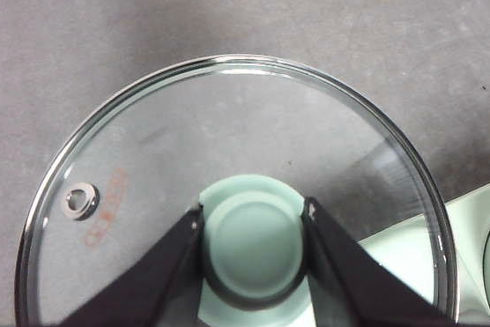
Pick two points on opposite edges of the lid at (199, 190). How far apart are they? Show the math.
Real size ~ 14.8 cm
Edges: (38, 188), (437, 194)
Apparent size = sqrt((437 - 38)**2 + (194 - 188)**2) = 399 px
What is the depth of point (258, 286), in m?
0.100
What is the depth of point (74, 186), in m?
0.144
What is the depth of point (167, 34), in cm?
41.6
